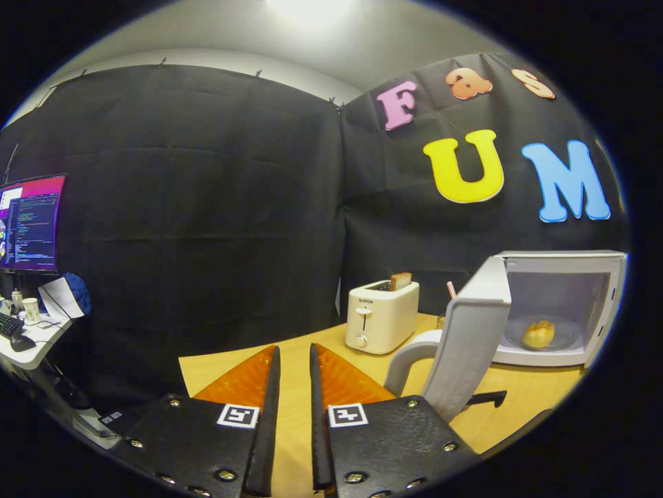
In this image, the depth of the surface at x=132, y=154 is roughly 20 inches.
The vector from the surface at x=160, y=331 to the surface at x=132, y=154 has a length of 30 inches.
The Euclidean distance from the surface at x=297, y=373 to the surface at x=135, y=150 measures 39 inches.
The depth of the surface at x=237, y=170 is 31 inches.
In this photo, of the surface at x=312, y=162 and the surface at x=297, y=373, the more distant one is the surface at x=312, y=162.
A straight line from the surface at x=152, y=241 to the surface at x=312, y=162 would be 31 inches long.
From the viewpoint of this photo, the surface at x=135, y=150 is 20 inches away.
